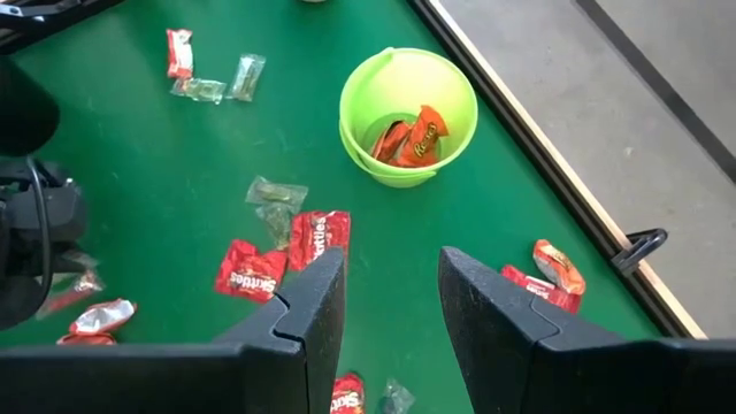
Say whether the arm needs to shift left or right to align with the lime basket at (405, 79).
right
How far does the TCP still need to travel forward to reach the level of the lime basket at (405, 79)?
38.3 centimetres
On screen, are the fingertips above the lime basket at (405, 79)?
no
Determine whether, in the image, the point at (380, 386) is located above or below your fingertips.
below
